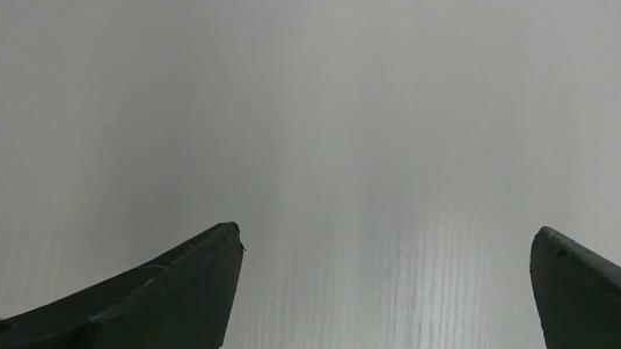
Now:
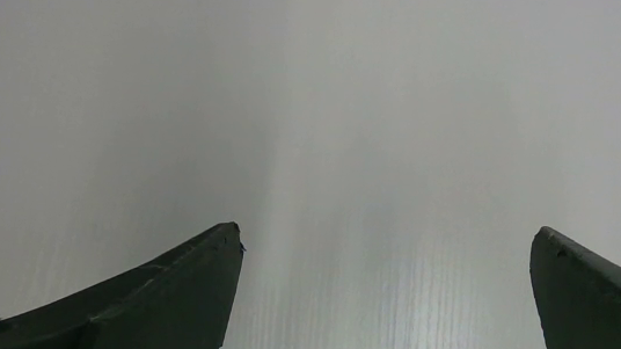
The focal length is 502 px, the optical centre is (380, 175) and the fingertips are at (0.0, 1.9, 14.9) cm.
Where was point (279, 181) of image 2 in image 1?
[280, 169]
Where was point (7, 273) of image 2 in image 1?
out of view
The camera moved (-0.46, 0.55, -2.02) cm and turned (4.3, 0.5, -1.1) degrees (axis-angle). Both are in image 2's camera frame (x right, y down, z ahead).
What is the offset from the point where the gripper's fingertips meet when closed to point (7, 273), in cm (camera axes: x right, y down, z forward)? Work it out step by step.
Match in image 1: out of view, so can't triangulate
Depth by eye: about 23.2 cm
Right of the camera: about -17.5 cm
Down from the camera: about 4.6 cm
From the fingertips = (right, down, depth) - fingertips = (-17.5, 4.6, 23.2) - (0.0, 1.9, 14.9) = (-17.5, 2.7, 8.3) cm
Is that point where the fingertips would close? no
